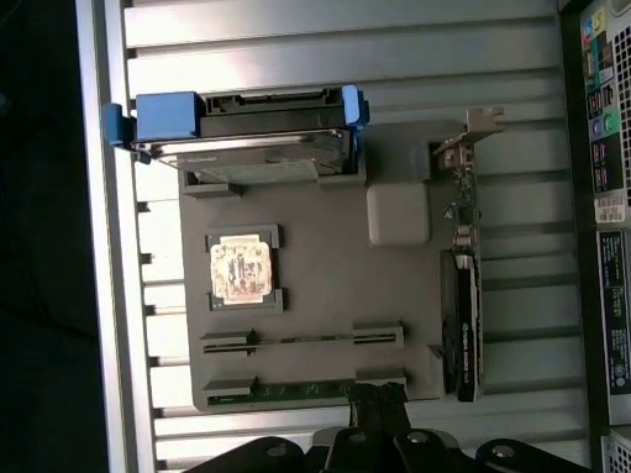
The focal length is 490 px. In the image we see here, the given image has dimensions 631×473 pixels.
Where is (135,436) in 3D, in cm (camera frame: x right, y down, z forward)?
(-14.0, 15.5, 38.4)

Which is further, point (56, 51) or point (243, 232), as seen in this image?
point (56, 51)

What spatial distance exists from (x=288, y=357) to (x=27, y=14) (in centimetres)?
131.4

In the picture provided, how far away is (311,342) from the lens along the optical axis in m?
0.356

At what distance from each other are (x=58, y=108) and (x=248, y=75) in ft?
3.451

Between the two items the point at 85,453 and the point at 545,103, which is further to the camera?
the point at 85,453

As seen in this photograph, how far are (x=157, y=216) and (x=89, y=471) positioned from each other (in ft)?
3.740

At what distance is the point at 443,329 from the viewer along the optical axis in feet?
1.073

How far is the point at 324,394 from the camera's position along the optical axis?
354mm

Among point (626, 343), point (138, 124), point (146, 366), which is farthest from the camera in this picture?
point (146, 366)

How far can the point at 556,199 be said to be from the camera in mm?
359

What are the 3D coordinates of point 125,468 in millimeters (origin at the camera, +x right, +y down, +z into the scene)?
(-146, 179, 380)

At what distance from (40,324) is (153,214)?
102.8 centimetres

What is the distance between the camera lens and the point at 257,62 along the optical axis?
1.233ft

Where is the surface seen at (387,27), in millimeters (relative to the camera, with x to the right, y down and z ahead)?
(55, -160, 369)

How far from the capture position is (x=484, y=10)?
36.4cm

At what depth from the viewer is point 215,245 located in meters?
0.357

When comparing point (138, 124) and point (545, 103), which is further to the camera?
point (545, 103)

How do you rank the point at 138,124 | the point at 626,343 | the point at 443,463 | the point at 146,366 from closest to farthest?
the point at 443,463 → the point at 138,124 → the point at 626,343 → the point at 146,366

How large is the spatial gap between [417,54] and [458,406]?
0.270 metres

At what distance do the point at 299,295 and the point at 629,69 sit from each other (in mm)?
264

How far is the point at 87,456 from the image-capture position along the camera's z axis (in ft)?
4.062

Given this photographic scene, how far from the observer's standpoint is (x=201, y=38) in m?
0.379
